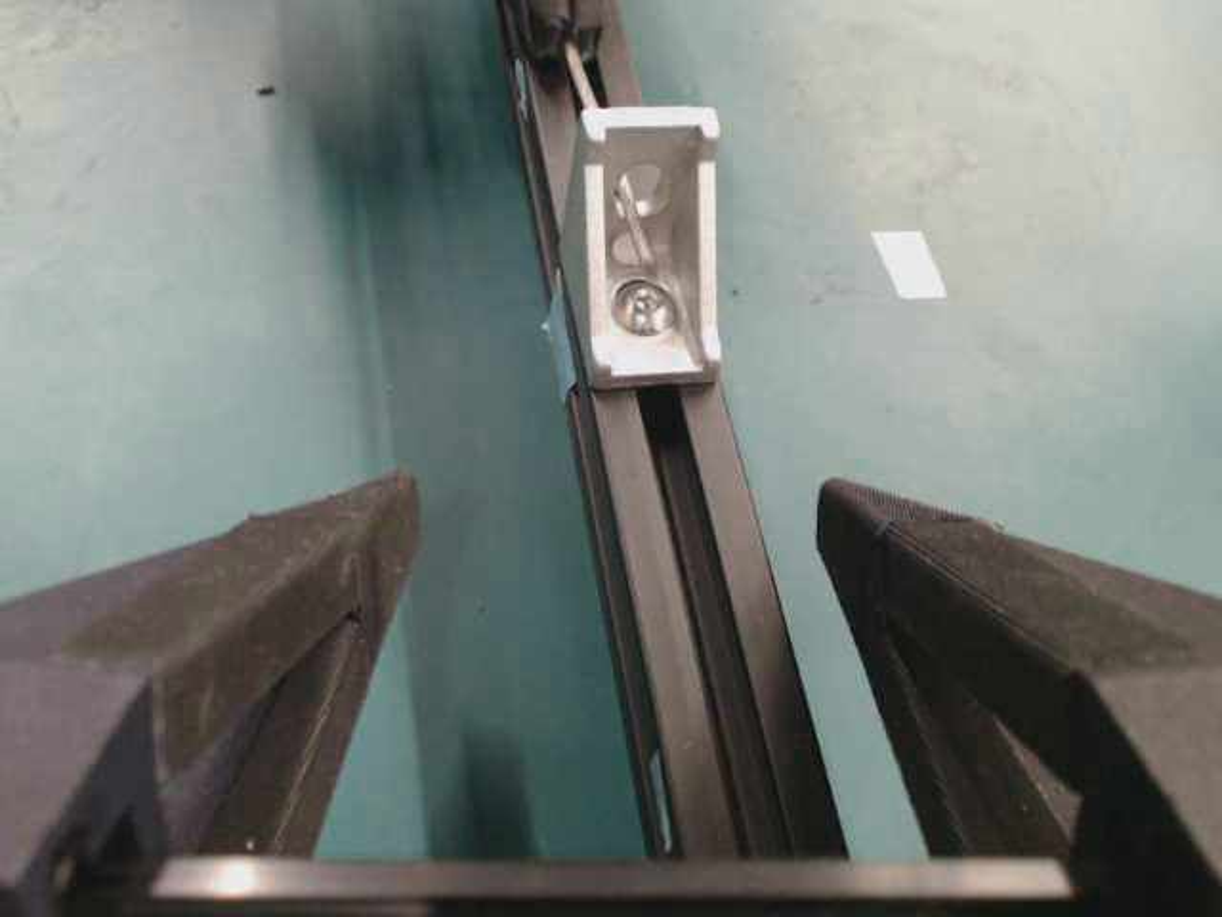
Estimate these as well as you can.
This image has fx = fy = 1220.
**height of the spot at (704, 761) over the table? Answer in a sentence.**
Relative to the table, the height of the spot at (704, 761) is 0.038 m.

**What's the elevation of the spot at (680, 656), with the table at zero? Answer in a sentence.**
The spot at (680, 656) is 0.037 m above the table.

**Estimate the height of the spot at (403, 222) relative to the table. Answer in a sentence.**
Measured up from the table, the spot at (403, 222) is at 0.000 m.

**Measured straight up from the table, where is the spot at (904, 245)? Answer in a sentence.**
The spot at (904, 245) is 0.000 m above the table.

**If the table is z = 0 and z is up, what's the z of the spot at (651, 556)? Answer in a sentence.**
The spot at (651, 556) is 0.036 m above the table.

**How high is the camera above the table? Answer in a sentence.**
The camera is 0.172 m above the table.

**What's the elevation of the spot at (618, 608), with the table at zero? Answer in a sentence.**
Relative to the table, the height of the spot at (618, 608) is 0.029 m.

